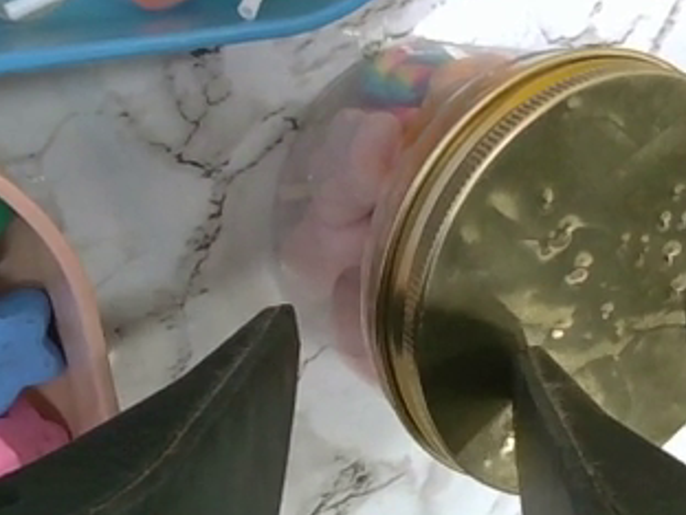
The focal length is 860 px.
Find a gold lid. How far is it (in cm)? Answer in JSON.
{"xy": [594, 194], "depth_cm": 14.7}
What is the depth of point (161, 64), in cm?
16.9
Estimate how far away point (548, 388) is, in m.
0.12
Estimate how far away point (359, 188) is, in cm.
15.9
